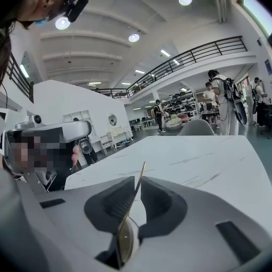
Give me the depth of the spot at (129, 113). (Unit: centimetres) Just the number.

649.0

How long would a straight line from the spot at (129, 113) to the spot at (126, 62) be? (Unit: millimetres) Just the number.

3951

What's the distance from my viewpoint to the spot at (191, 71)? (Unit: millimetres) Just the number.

2473

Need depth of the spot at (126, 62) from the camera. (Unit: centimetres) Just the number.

463.9

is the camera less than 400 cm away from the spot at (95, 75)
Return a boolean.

False

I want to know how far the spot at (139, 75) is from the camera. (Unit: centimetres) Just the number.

625.8

